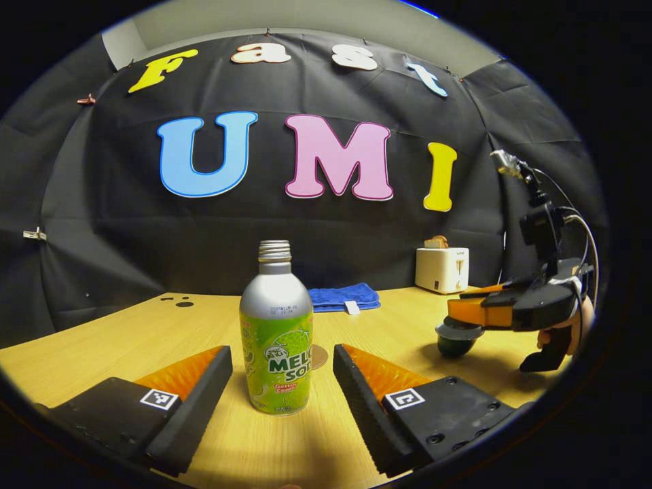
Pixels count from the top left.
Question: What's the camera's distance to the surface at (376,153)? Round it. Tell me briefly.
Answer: Roughly 0.58 metres.

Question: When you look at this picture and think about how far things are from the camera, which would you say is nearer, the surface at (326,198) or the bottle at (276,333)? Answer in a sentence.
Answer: It's the bottle at (276,333).

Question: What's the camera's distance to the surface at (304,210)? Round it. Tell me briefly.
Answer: About 0.57 metres from the camera.

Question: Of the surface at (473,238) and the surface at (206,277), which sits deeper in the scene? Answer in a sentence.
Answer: I think the surface at (473,238).

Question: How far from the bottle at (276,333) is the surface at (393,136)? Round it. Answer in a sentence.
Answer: The distance is about 0.68 metres.

